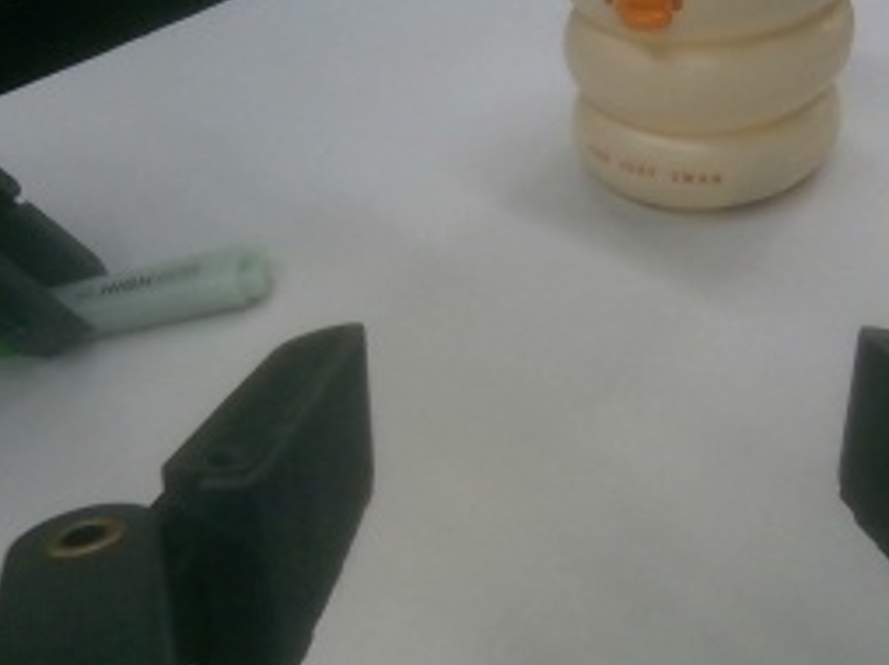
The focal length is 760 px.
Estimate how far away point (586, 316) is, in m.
0.253
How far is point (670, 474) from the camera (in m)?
0.205
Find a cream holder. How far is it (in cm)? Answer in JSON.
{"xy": [712, 19], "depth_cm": 22.9}
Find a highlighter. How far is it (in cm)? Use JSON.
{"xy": [215, 281], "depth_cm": 27.3}
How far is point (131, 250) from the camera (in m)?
0.315
